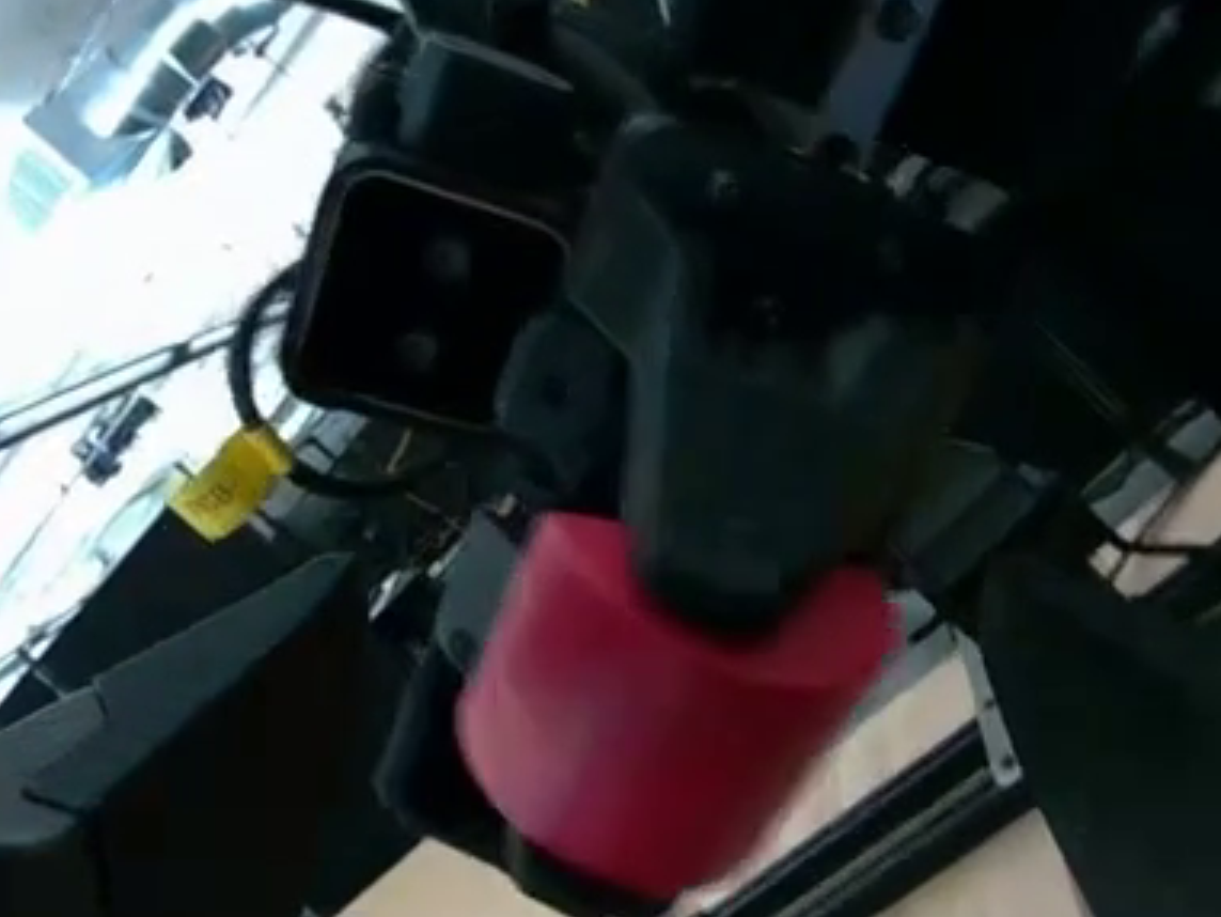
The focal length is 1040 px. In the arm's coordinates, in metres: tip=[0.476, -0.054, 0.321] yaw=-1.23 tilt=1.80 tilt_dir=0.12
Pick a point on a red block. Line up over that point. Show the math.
Red block: pixel (668, 684)
Going straight down, the gripper lands at: (679, 600)
Gap right in the picture ≈ -0.007 m
Gap up in the picture ≈ -0.002 m
Picture right, in the arm's axes = (cos(yaw), sin(yaw)) = (cos(-1.23), sin(-1.23)) = (0.334, -0.942)
Picture up, in the arm's axes = (-sin(yaw), cos(yaw)) = (0.942, 0.334)
Move = gap right × picture right + gap up × picture up = -0.007 × (0.334, -0.942) + (-0.002) × (0.942, 0.334) = (-0.004, 0.006) m
Goal = tip + move = (0.476, -0.054) + (-0.004, 0.006) = (0.472, -0.048) m
Length of the move = √((-0.004)² + 0.006²) = 0.007 m
Lined up before the move (within 0.02 m)? 0.007 < 0.02, so yes
